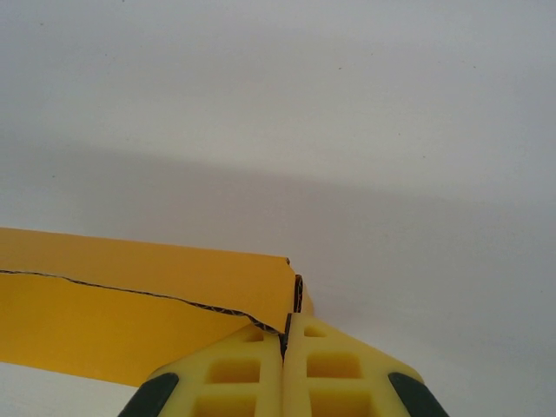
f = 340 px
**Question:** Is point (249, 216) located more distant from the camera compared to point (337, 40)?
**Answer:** no

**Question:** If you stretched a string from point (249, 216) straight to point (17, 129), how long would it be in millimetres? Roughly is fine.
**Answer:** ~226 millimeters

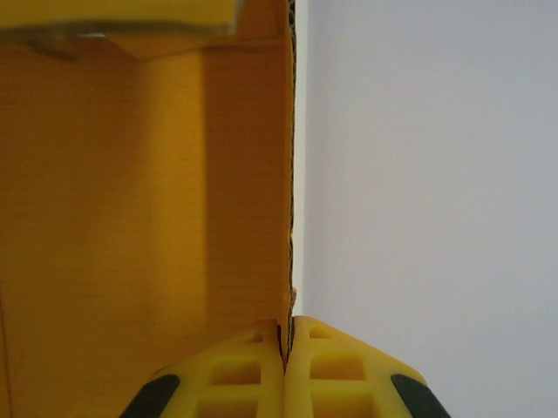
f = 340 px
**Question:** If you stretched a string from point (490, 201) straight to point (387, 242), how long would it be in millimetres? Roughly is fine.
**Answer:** ~126 millimeters

